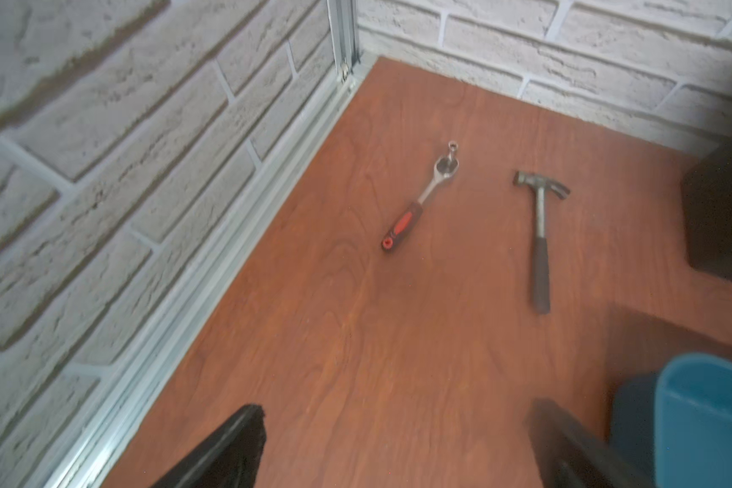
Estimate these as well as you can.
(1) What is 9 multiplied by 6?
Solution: 54
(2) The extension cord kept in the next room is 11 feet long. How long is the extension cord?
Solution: 11 feet
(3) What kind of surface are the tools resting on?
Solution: A reddish-brown wood-look surface
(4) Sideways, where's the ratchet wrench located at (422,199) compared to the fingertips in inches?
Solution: right: 1.0 inches
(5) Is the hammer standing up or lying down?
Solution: The hammer is lying flat on its side.
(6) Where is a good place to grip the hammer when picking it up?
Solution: By its dark handle
